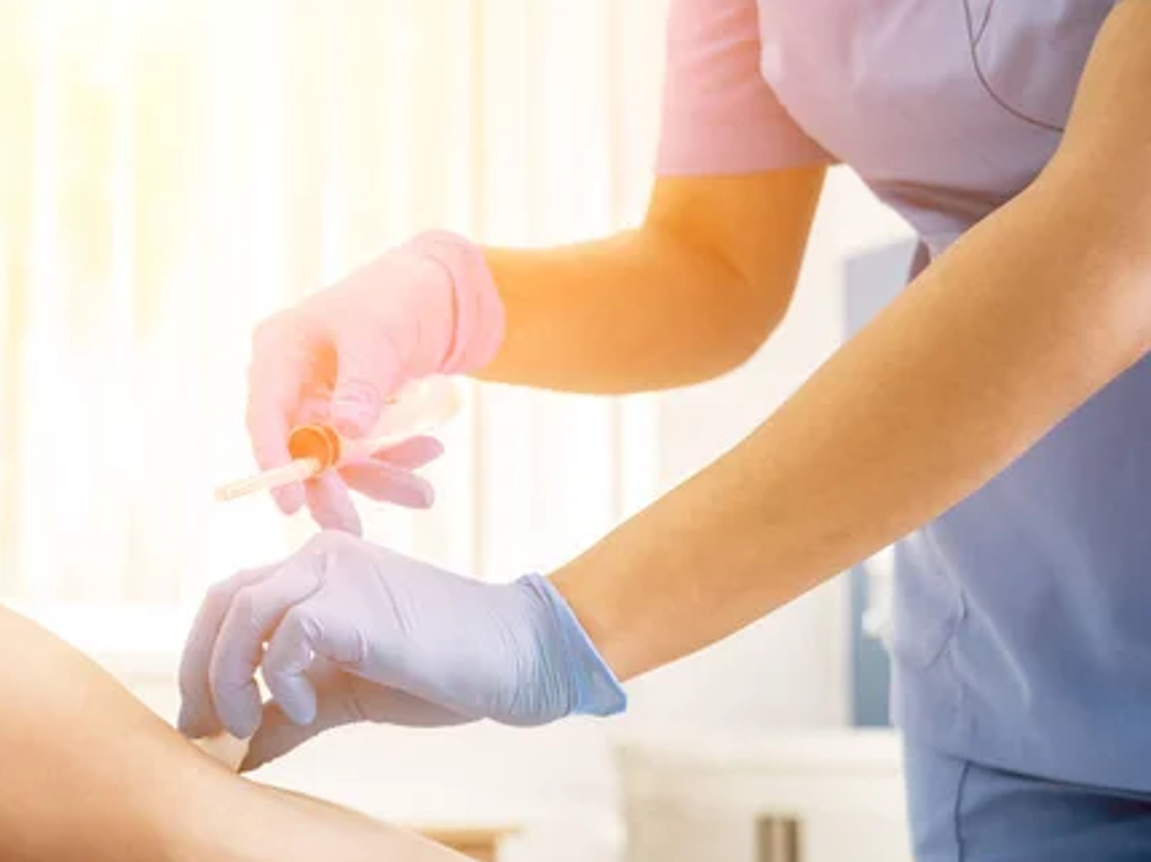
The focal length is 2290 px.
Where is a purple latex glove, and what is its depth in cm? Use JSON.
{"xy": [384, 651], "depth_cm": 85.2}
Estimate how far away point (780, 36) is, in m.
1.017
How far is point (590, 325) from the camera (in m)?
1.090
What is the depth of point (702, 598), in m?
0.832
